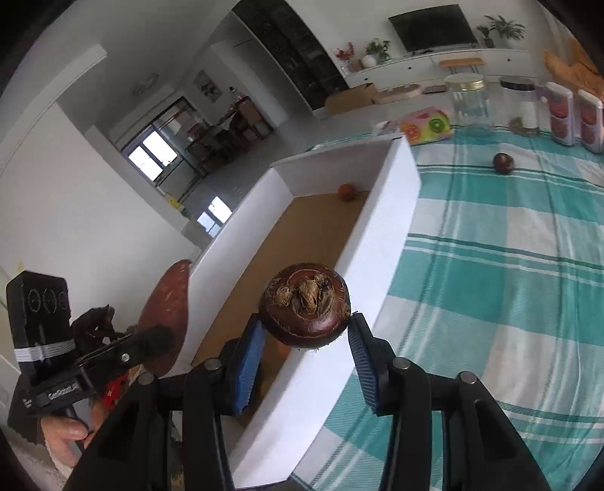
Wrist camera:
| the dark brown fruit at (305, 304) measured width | 4 cm. |
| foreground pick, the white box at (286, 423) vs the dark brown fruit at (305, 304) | The dark brown fruit. |
